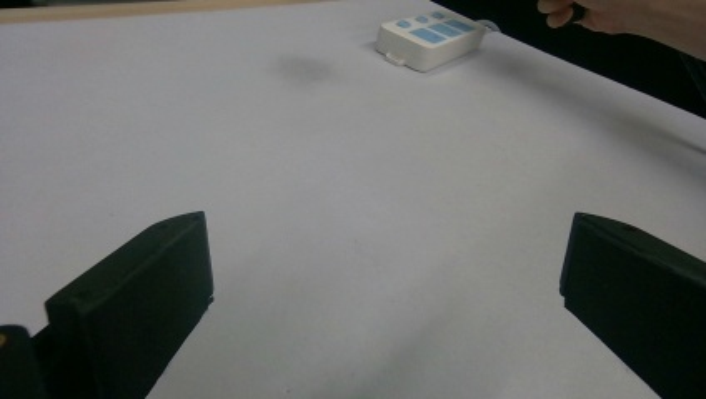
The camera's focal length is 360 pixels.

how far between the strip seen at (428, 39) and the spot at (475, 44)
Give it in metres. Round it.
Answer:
0.10
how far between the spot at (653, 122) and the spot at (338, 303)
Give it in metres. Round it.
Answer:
0.45
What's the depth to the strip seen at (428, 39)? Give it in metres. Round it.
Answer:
0.39
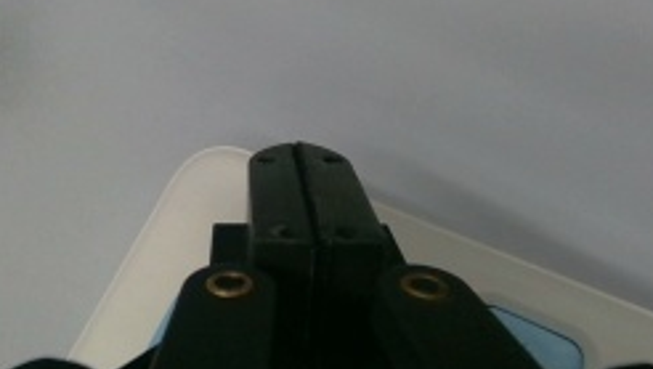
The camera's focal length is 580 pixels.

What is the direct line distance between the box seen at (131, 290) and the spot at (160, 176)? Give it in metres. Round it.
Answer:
0.05
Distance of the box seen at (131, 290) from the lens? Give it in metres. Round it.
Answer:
0.11
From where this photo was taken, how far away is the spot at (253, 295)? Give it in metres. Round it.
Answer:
0.07
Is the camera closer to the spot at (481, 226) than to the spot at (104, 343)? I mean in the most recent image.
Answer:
no
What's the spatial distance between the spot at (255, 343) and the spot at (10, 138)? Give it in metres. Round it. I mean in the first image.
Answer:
0.20
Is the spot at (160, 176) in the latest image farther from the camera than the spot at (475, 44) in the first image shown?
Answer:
no
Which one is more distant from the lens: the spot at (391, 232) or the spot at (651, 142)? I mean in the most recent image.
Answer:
spot at (651, 142)
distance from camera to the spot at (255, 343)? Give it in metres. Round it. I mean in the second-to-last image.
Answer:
0.16
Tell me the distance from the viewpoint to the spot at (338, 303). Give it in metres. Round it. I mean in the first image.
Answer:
0.18
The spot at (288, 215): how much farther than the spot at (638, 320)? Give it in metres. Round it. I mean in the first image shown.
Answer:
0.14
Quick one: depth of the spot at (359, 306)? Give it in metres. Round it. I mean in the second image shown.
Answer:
0.08
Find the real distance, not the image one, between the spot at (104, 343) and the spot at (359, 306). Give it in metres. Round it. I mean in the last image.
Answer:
0.06
